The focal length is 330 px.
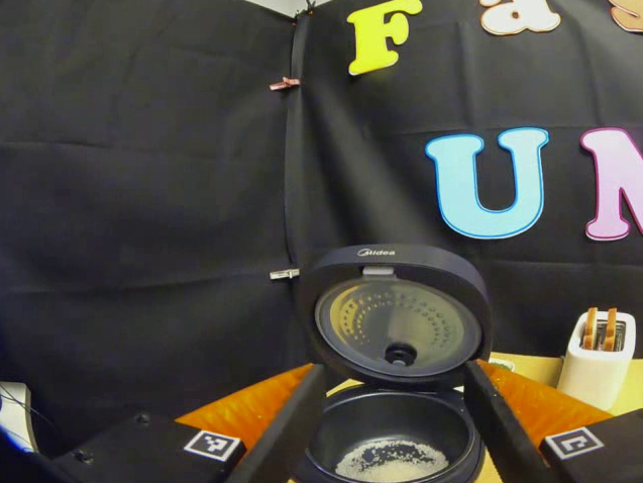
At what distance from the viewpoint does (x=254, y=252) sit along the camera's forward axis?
103.0 centimetres

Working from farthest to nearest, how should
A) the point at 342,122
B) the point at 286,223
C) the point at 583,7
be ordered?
the point at 286,223
the point at 342,122
the point at 583,7

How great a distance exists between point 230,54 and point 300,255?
0.840 meters

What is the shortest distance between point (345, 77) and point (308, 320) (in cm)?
92.7

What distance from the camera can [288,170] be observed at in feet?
3.642

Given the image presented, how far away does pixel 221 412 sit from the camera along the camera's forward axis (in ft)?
0.346

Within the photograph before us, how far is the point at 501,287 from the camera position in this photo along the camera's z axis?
29.24 inches

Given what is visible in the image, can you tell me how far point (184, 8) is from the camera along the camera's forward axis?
75.0 cm

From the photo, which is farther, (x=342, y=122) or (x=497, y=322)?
(x=342, y=122)

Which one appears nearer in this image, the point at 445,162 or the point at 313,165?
the point at 445,162

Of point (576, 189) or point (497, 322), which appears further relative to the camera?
point (497, 322)

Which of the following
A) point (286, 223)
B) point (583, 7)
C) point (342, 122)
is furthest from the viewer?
point (286, 223)

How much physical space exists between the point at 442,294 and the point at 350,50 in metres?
1.025

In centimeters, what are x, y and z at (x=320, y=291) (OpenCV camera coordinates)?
(-0.3, 6.5, 36.9)

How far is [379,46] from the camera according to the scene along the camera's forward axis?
865 mm

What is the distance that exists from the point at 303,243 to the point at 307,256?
54 mm

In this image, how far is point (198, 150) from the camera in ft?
2.903

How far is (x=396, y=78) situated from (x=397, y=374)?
35.24 inches

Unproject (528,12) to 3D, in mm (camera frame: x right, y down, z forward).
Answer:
(528, -726, 534)

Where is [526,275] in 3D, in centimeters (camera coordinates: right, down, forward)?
(51.0, 10.9, 69.3)

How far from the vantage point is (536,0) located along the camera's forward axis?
502 millimetres

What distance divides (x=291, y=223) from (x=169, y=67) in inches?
28.67

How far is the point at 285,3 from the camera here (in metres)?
1.150
